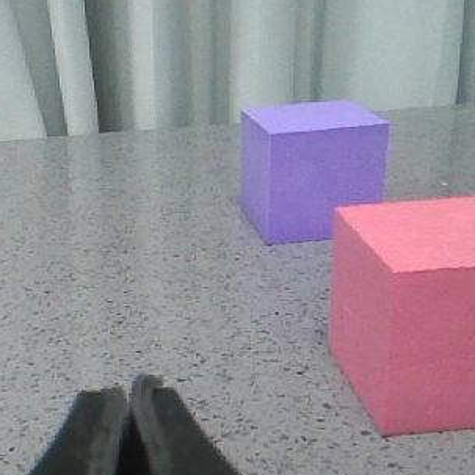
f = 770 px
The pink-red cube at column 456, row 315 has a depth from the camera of 23.4 cm.
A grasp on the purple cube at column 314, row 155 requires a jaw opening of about 7.5 cm.
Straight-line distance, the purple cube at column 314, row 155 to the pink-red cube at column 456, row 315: 16.5 cm.
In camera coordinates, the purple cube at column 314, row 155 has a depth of 38.4 cm.
